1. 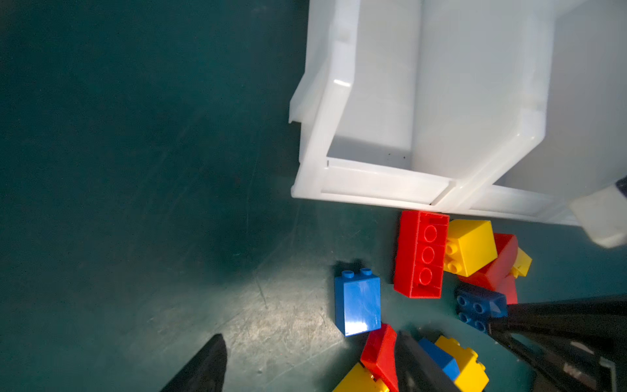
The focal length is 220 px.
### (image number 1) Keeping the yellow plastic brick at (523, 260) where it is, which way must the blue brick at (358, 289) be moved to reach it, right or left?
Right

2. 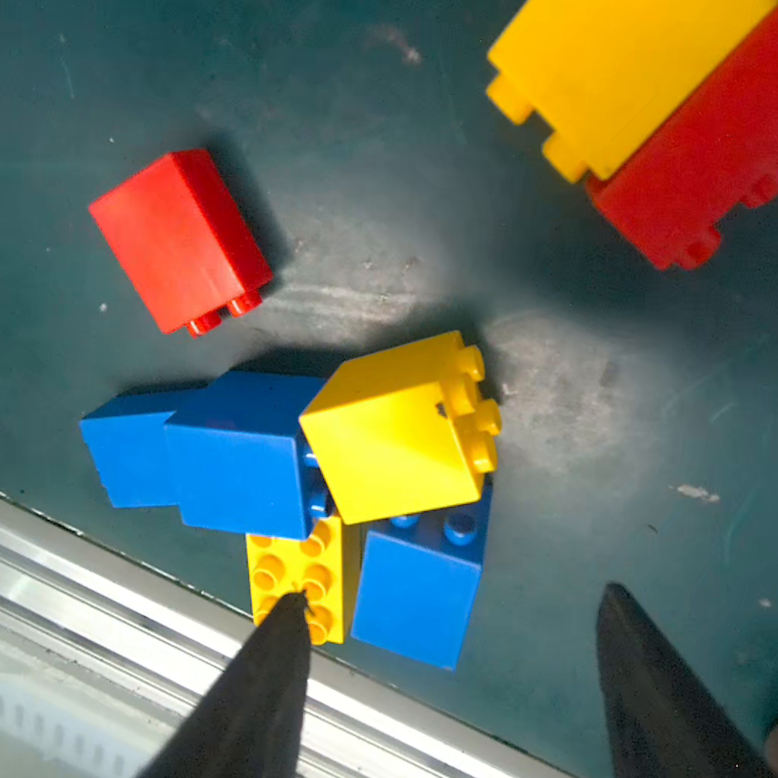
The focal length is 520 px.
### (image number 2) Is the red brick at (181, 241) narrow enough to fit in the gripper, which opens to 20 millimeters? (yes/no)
No

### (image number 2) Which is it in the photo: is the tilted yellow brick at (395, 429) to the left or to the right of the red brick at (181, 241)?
Right

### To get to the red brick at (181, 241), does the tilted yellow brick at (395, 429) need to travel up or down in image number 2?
Up

